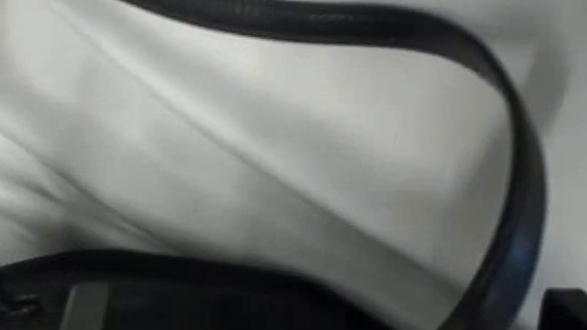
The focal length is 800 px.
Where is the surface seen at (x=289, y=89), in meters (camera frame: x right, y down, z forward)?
(-0.002, -0.027, 0.290)

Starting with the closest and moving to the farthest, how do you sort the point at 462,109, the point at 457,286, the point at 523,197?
1. the point at 523,197
2. the point at 462,109
3. the point at 457,286

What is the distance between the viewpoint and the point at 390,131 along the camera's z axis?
0.289 meters

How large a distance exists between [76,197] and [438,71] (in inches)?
5.84

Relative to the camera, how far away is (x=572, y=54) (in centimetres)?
27.0

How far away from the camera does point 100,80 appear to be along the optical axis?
0.302 meters

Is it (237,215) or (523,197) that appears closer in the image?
(523,197)

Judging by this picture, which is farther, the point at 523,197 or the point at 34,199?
the point at 34,199

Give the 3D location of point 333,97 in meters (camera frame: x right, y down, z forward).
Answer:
(0.013, -0.024, 0.288)

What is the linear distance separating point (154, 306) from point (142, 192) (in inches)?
3.13

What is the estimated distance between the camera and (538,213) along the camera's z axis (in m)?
0.223

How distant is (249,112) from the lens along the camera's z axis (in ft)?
0.968

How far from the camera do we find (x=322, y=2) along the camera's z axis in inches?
10.94

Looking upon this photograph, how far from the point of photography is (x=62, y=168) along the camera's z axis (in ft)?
1.034

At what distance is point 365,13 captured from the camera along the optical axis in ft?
0.897

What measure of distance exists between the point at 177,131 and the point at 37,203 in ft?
0.233

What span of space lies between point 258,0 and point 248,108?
0.039 meters

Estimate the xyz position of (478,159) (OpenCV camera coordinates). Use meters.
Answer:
(0.063, -0.002, 0.288)

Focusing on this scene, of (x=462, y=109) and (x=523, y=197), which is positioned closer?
(x=523, y=197)

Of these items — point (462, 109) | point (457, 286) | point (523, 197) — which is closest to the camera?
point (523, 197)

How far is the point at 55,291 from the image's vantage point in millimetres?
237

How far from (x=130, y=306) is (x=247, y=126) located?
0.085 m

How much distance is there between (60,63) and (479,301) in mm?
180
